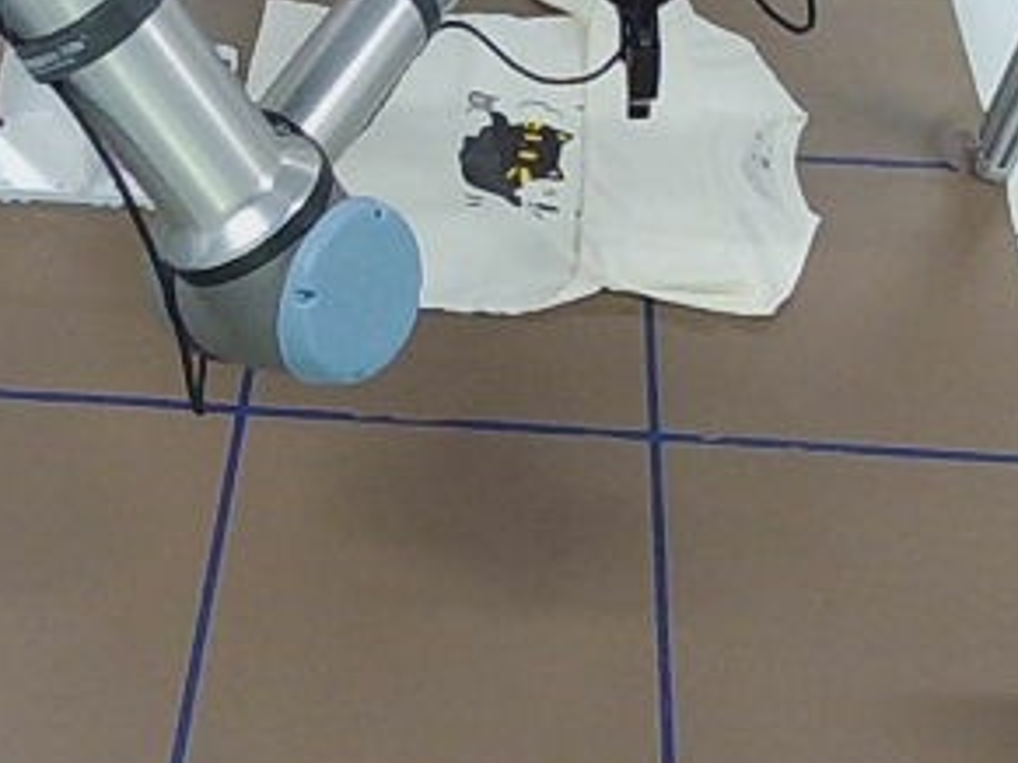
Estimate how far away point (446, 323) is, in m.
1.32
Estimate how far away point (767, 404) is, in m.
1.26
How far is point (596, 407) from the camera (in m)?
1.26
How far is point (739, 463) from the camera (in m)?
1.22
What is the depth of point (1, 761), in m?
1.05
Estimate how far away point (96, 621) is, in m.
1.12
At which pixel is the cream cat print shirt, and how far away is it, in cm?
(519, 166), 145.2 cm
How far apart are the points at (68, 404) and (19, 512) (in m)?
0.13
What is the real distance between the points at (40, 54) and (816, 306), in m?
0.90
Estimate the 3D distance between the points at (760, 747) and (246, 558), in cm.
46.9
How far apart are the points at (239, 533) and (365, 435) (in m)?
0.16
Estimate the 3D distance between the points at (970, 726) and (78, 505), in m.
0.80
